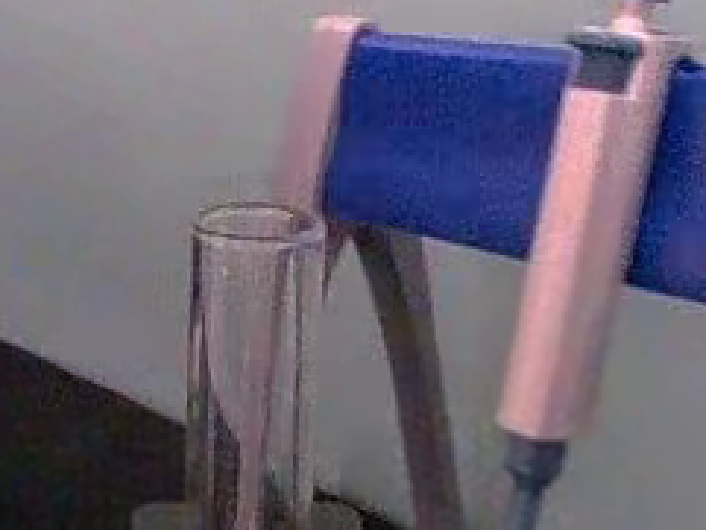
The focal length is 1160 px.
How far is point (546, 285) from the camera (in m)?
0.33
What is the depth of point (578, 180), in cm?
32.2
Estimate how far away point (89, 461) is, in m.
0.67
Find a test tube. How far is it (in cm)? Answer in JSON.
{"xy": [253, 247], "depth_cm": 13.1}
